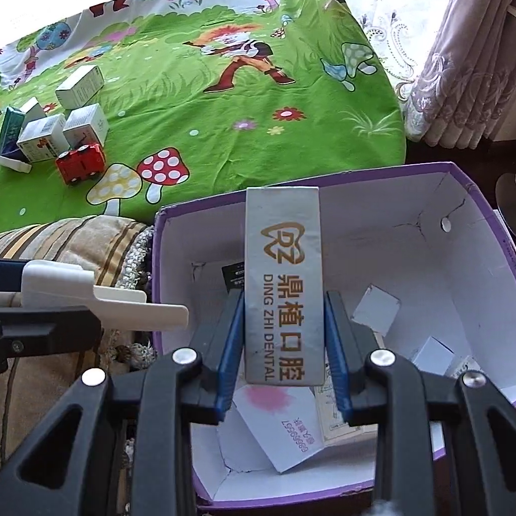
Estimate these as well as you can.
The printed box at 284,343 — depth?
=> It's about 10.6 cm away.
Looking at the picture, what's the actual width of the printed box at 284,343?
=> About 2.9 cm across.
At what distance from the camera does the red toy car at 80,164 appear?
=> 27.0 cm from the camera.
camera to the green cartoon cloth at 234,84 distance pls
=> It's about 37.9 cm away.
